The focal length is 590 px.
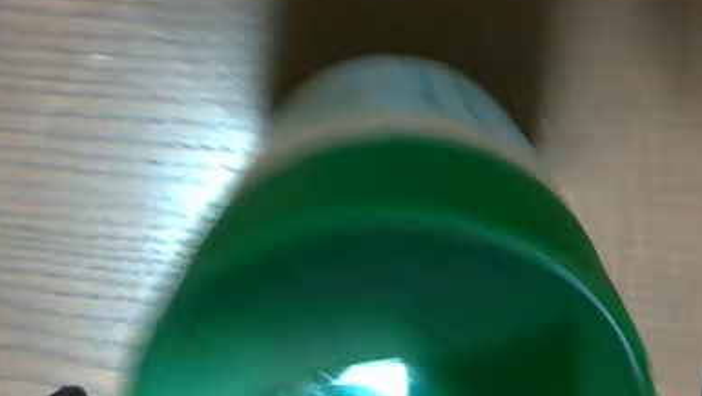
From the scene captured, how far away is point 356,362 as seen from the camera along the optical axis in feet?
0.227

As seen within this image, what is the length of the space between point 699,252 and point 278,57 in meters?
0.119

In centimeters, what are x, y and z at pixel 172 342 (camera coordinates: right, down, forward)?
(-2.1, 1.7, 7.0)

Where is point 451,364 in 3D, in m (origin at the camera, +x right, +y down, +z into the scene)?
(0.012, 0.019, 0.068)

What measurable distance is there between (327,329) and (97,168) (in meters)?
0.107

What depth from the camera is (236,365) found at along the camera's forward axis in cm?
7.0

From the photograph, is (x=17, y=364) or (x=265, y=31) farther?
(x=17, y=364)

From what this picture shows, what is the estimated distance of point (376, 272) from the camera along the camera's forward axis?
0.065 m

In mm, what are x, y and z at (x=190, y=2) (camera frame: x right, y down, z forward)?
(-36, -44, 135)

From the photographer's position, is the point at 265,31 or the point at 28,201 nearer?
the point at 265,31

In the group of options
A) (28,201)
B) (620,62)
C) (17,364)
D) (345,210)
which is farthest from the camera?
(17,364)

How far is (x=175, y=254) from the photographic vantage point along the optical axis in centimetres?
16.1

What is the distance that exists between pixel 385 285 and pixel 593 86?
9.5cm

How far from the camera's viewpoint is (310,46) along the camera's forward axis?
137 millimetres

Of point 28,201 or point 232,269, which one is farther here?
point 28,201

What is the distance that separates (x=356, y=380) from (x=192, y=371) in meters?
0.019

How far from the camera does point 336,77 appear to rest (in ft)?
0.442

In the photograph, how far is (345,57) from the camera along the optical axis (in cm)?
13.7

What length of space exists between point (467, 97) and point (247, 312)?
0.082 meters

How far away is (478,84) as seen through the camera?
5.41 inches

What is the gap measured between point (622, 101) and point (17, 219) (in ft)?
0.513

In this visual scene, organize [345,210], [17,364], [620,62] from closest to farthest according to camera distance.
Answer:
[345,210] < [620,62] < [17,364]

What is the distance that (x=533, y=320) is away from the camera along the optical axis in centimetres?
6.6
